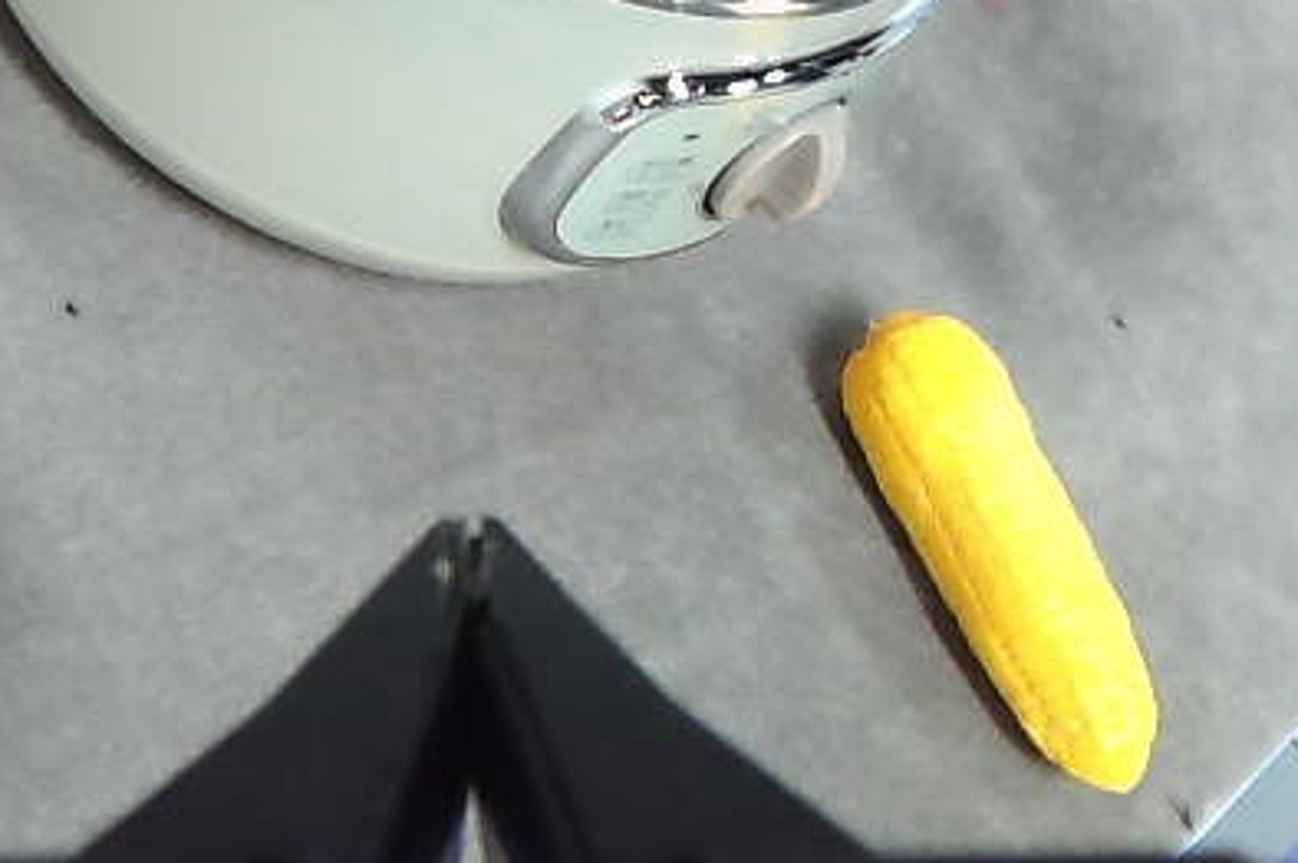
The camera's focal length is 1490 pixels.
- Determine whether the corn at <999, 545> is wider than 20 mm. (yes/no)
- yes
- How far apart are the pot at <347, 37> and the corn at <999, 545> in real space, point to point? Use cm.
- approx. 22.7 cm
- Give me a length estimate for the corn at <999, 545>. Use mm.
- approx. 139 mm
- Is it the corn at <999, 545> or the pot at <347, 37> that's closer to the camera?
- the pot
